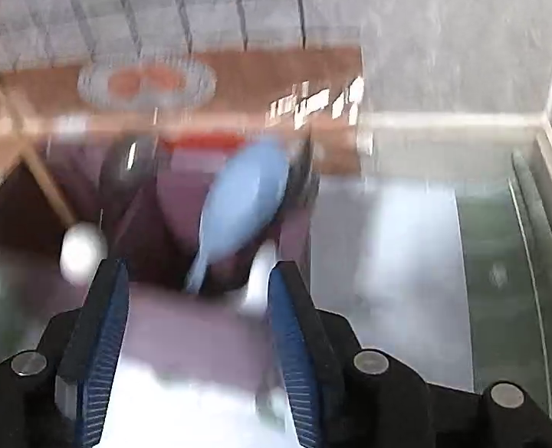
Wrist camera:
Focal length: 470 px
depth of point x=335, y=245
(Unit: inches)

About 13.1 in from the camera.

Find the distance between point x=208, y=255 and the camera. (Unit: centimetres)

Around 23.4 cm.

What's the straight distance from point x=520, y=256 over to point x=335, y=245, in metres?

I'd say 0.136 m.

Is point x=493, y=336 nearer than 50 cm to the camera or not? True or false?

True

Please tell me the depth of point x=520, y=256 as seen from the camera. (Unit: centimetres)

Close to 30.2 cm.

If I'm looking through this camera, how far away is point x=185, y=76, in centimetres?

Roughly 33.0 cm.

